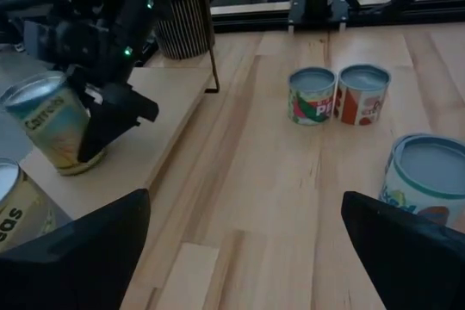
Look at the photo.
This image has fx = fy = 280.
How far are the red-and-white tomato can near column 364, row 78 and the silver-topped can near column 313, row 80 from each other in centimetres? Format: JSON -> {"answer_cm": 6.7}
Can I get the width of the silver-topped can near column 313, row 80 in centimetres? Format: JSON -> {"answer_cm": 5.9}
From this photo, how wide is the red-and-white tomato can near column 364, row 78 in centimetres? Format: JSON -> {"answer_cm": 6.0}
